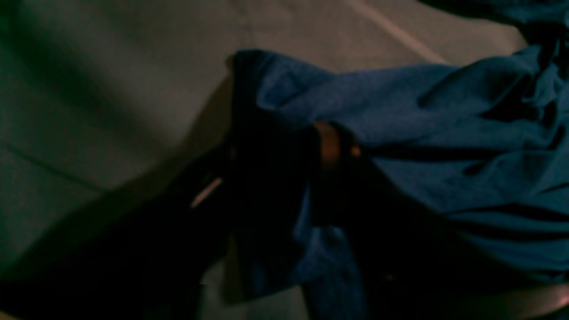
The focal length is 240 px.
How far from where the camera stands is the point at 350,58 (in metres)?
0.15

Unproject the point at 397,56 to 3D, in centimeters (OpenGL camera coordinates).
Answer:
(7.0, 6.8, -15.5)

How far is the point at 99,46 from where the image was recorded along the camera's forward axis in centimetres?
11.0

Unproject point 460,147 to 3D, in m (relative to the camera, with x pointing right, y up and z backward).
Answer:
(0.112, 0.010, -0.157)

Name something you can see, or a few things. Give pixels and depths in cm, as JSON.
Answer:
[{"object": "table", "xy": [111, 89], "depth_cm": 11.1}, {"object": "t-shirt", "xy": [445, 133], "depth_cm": 15.4}]

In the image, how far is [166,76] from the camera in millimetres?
118

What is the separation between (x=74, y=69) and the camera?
107 millimetres

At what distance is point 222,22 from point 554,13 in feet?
0.82

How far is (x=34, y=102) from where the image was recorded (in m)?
0.10

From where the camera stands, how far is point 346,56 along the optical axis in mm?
145

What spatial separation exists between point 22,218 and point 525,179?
0.957ft

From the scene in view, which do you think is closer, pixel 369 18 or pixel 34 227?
pixel 34 227

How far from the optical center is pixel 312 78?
128mm

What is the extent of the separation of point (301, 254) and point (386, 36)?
0.465 ft

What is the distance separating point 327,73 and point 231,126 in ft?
0.20

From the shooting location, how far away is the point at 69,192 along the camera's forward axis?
10.8cm

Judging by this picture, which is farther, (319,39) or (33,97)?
(319,39)
